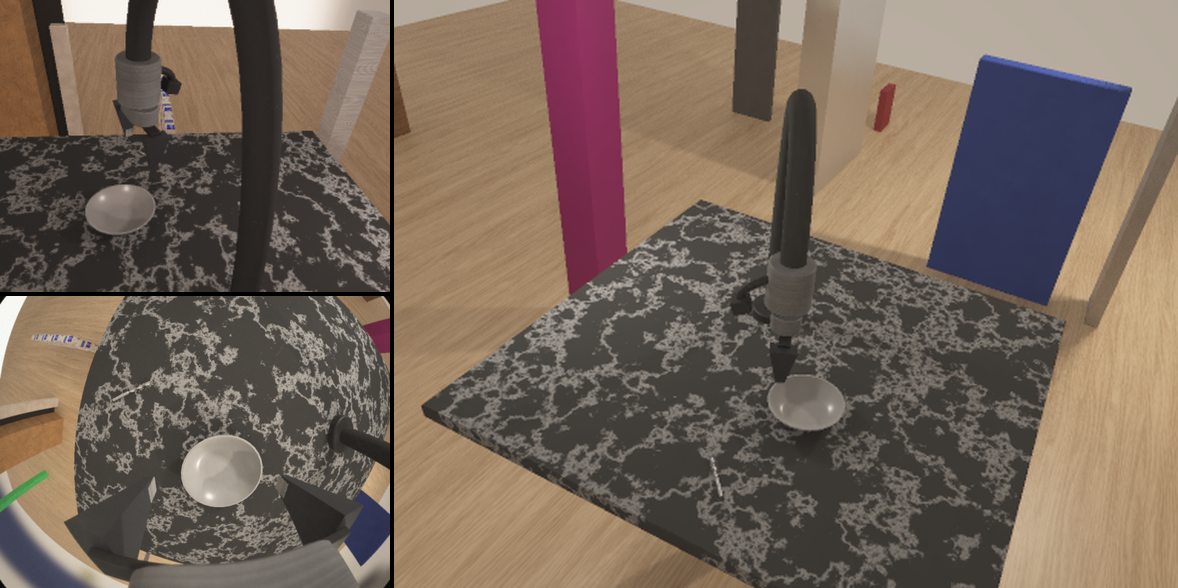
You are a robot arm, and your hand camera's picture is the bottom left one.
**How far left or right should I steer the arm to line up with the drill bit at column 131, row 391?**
0.132 m to the left, more or less.

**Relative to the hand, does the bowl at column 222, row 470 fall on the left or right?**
Right for the bowl at column 222, row 470.

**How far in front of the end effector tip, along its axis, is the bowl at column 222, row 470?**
Roughly 0.137 m ahead of the tips.

